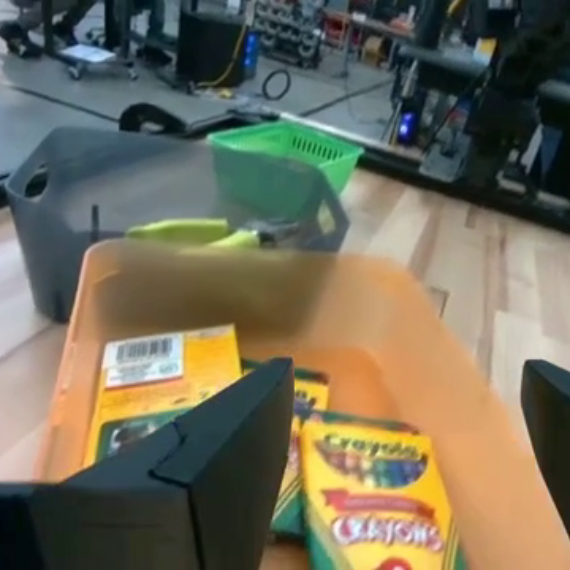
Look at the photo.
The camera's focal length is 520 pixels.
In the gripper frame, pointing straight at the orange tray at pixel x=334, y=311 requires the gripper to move down.
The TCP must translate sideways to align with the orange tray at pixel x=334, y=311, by 3.0 cm left.
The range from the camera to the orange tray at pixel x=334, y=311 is 36.0 cm.
